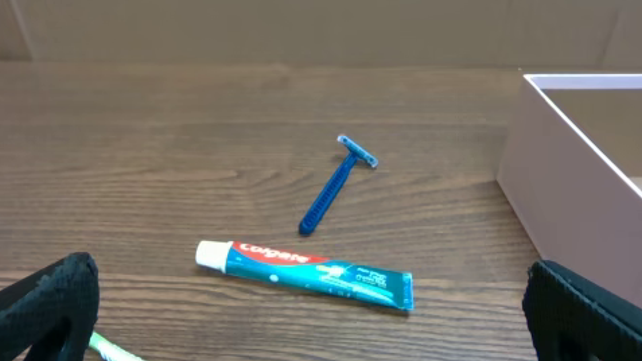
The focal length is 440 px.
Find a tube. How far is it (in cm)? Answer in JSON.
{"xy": [374, 286], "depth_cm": 27.6}
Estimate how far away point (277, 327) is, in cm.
26.5
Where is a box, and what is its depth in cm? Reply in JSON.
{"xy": [619, 178], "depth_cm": 22.8}
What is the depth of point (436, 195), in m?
0.372
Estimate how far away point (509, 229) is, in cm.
33.7
